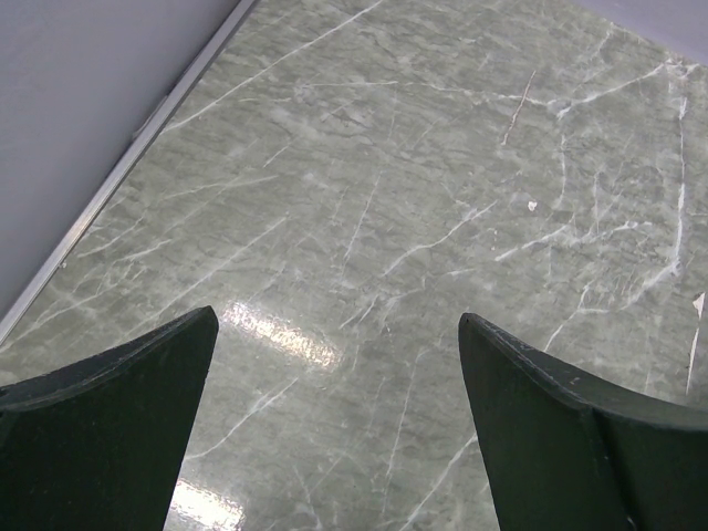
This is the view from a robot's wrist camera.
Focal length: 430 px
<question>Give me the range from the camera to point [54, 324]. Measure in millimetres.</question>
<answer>315 mm</answer>
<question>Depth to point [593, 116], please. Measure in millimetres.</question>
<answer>442 mm</answer>
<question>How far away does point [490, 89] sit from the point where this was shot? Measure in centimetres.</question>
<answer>43.4 cm</answer>
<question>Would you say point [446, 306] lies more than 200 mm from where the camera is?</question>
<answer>Yep</answer>
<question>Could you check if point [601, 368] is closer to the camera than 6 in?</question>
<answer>Nope</answer>
